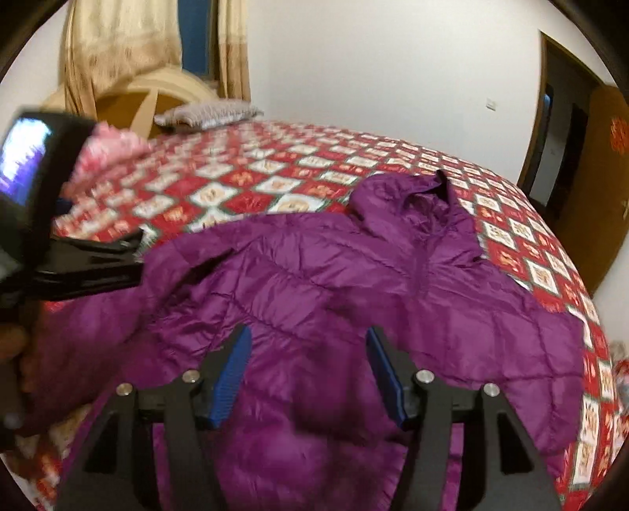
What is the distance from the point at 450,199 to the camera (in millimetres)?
373

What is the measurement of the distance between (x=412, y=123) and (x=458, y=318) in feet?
6.416

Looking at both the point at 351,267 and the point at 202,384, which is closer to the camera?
the point at 202,384

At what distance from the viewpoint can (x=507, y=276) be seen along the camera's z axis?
10.46 inches

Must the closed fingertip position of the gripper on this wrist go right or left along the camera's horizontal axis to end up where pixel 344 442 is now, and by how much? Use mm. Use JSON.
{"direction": "right", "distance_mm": 24}

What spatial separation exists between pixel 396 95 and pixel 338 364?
2.059 meters

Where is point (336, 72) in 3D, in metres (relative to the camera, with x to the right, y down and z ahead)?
(0.245, -1.629, 1.486)

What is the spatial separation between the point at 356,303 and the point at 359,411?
104 mm

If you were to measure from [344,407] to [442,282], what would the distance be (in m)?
0.185

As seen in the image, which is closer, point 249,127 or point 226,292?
point 226,292

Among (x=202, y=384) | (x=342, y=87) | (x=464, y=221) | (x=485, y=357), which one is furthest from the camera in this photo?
(x=342, y=87)

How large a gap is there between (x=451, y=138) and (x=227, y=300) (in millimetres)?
2097

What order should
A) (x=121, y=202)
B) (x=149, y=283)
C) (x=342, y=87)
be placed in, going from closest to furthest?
(x=149, y=283) → (x=121, y=202) → (x=342, y=87)

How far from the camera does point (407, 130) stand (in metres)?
1.612

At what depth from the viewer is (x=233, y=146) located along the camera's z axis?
2.469 feet

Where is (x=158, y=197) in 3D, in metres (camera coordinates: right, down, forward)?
(-0.334, -0.162, 0.452)

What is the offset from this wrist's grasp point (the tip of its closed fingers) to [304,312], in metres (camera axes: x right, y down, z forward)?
(-0.003, 0.003, 0.086)

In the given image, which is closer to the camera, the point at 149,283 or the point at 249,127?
the point at 149,283

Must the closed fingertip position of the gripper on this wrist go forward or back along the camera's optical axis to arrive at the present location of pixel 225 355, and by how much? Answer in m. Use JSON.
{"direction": "back", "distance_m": 0.043}

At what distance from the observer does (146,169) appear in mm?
618

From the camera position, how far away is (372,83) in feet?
4.780

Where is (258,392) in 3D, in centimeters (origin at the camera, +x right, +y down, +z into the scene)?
(-3.6, 9.1, 16.0)

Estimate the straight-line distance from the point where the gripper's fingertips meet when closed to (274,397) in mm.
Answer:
68

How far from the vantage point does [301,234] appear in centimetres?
28.3

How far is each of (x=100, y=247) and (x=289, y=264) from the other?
7.09 inches

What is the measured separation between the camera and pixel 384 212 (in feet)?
1.115

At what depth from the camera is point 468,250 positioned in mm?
292
